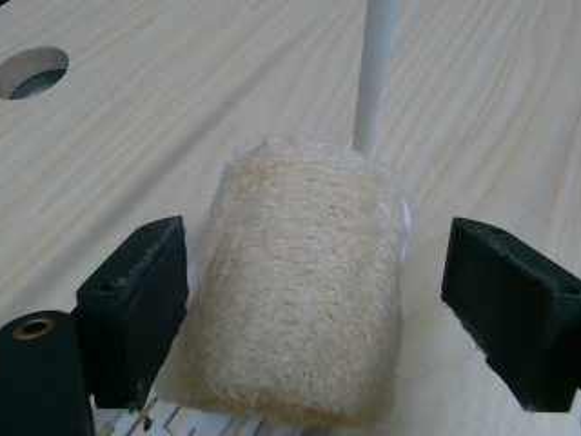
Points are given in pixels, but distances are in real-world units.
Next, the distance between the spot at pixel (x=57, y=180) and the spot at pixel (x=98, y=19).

14 centimetres

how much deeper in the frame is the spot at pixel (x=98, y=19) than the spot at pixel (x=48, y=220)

8 centimetres

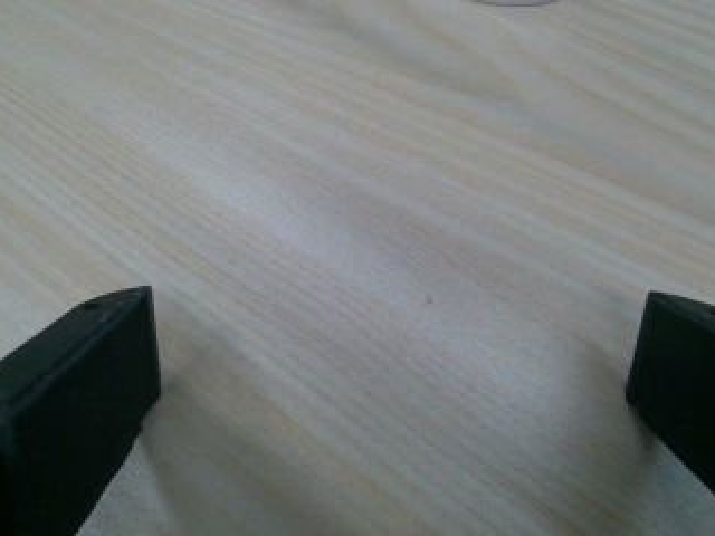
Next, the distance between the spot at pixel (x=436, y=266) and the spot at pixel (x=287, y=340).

4 centimetres

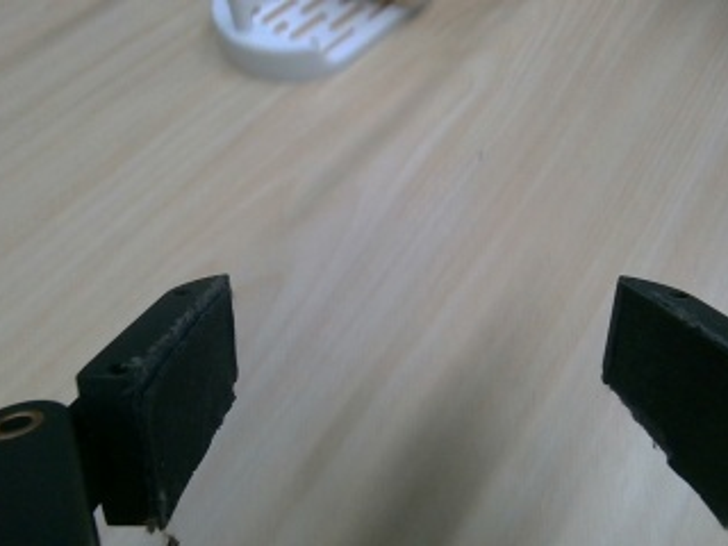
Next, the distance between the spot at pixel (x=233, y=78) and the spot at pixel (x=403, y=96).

7 centimetres

